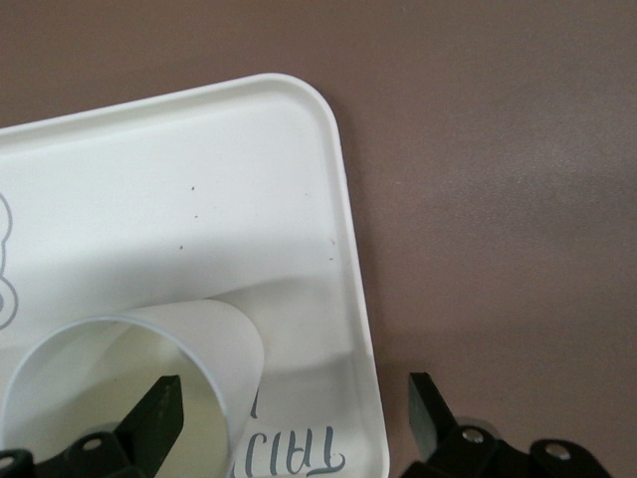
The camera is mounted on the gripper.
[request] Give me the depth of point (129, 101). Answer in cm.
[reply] 20.3 cm.
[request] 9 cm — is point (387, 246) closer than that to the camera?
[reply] No.
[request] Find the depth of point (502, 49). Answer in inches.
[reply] 7.3 in.
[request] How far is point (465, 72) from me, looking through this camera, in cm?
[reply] 18.6 cm.
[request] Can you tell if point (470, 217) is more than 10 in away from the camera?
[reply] No.
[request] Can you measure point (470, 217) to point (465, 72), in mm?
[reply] 71 mm.
